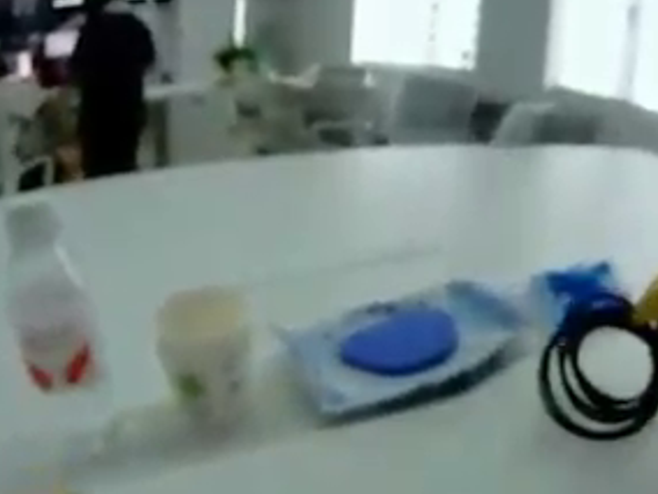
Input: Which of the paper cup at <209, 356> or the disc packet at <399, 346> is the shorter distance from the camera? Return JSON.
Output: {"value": "paper cup"}
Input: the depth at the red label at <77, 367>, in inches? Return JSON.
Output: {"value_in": 9.9}
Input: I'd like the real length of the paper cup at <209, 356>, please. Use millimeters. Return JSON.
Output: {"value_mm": 90}
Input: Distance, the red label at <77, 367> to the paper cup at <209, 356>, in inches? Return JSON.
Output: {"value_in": 3.3}
